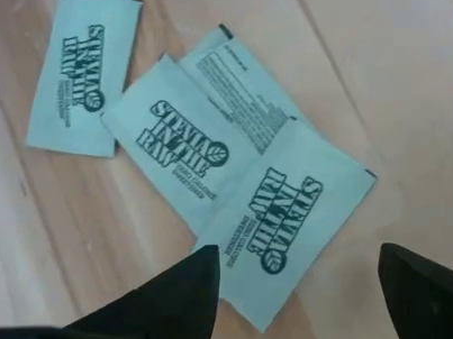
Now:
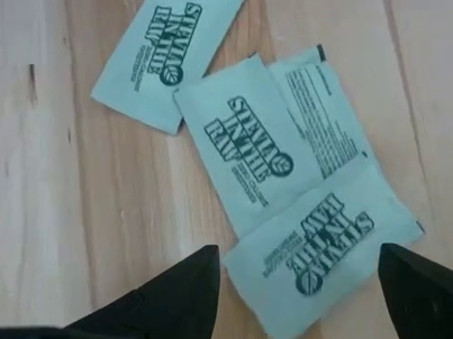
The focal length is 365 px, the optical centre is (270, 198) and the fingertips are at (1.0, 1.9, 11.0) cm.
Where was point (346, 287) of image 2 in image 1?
[311, 255]
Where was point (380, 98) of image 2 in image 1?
[295, 56]
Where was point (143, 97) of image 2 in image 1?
[75, 130]
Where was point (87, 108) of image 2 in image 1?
[29, 157]
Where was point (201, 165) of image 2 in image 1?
[145, 178]
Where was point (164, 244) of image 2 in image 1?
[135, 264]
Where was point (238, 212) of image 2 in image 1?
[190, 212]
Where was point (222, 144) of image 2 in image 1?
[156, 151]
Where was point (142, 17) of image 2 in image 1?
[52, 54]
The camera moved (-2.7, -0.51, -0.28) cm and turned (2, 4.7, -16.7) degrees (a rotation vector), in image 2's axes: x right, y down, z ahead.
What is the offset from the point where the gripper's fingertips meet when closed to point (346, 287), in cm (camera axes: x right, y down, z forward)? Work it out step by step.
Same point in image 1: (311, 255)
Lens distortion: small
Without the rotation = (311, 255) rotated by (-2, -4.7, 16.7) degrees = (262, 273)
Parallax in x = 262 - 346 = -84 px
Pixels from centre = 262 - 270 = -8 px
Depth = (focal length × move right - pixels from centre × move ahead) / parallax = (365 × (-2.7) - (-8) × (-0.28)) / (-84) = (-985.5 - 2.24) / (-84) = -987.74 / (-84) = 11.8 cm
Right of the camera = (x - centre x) × depth / focal length = (346 - 270) × 11.8 / 365 = 2.5 cm
Down from the camera = (y - centre y) × depth / focal length = (287 - 198) × 11.8 / 365 = 2.9 cm
From the fingertips = (right, down, depth) - fingertips = (2.5, 2.9, 11.8) - (1.0, 1.9, 11.0) = (1.5, 1.0, 0.8) cm
Would closing now pinch that exact spot? maybe
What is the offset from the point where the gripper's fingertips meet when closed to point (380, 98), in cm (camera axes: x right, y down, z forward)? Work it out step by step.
Same point in image 1: (295, 56)
Lens distortion: small
Without the rotation = (295, 56) rotated by (-2, -4.7, 16.7) degrees = (302, 80)
Parallax in x = 302 - 380 = -78 px
Pixels from centre = 302 - 270 = 32 px
Depth = (focal length × move right - pixels from centre × move ahead) / parallax = (365 × (-2.7) - 32 × (-0.28)) / (-78) = (-985.5 - (-8.96)) / (-78) = -976.54 / (-78) = 12.5 cm
Right of the camera = (x - centre x) × depth / focal length = (380 - 270) × 12.5 / 365 = 3.8 cm
Down from the camera = (y - centre y) × depth / focal length = (98 - 198) × 12.5 / 365 = -3.4 cm
From the fingertips = (right, down, depth) - fingertips = (3.8, -3.4, 12.5) - (1.0, 1.9, 11.0) = (2.8, -5.3, 1.5) cm
Would closing now pinch that exact spot? no
